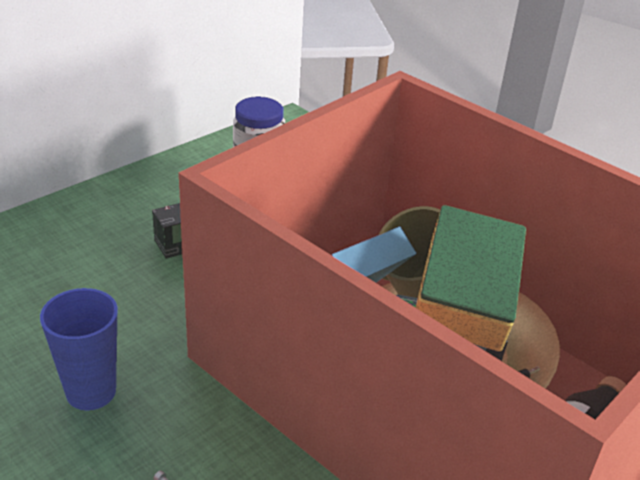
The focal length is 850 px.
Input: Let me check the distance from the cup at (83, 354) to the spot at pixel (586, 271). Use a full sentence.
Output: The segment joining the cup at (83, 354) and the spot at pixel (586, 271) has a length of 47.8 centimeters.
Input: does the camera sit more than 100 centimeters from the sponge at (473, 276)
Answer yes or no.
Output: No.
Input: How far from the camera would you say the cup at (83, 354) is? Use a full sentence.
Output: From the look of it, the cup at (83, 354) is 73.4 centimeters from the camera.
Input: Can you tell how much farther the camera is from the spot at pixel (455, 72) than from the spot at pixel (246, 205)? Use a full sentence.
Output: The additional distance from the camera to the spot at pixel (455, 72), beyond the spot at pixel (246, 205), is 252.5 centimeters.
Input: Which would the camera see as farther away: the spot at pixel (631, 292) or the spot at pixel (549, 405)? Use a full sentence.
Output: Comparing how far the spot at pixel (631, 292) and the spot at pixel (549, 405) are from the camera, the farther is the spot at pixel (631, 292).
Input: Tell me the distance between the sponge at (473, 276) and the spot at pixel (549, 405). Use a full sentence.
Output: The spot at pixel (549, 405) lies at a distance from the sponge at (473, 276) of about 15.7 centimeters.
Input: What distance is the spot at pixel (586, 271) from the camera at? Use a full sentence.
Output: Relative to the camera, the spot at pixel (586, 271) sits at a depth of 82.3 centimeters.
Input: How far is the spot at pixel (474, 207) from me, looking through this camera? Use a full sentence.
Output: The depth of the spot at pixel (474, 207) is 88.8 centimeters.
